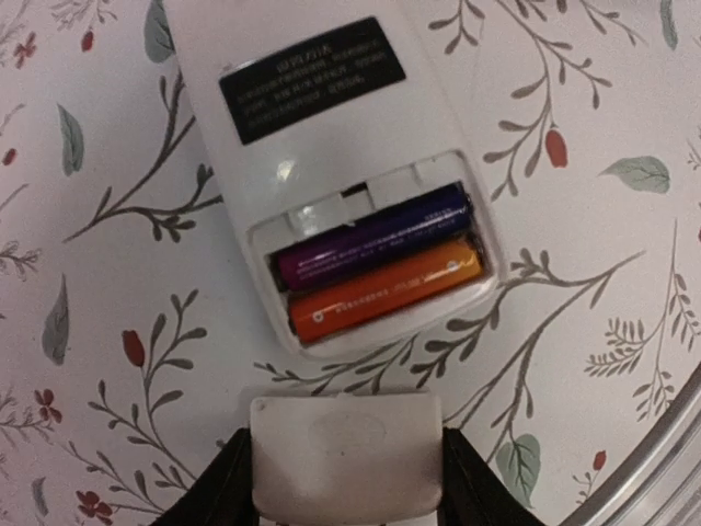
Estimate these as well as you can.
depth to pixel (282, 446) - 8.4 cm
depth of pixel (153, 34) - 8.8 cm
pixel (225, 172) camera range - 7.5 cm
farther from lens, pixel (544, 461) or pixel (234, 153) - pixel (544, 461)
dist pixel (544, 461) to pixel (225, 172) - 12.4 cm
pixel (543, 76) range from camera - 8.7 cm
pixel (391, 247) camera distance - 7.8 cm
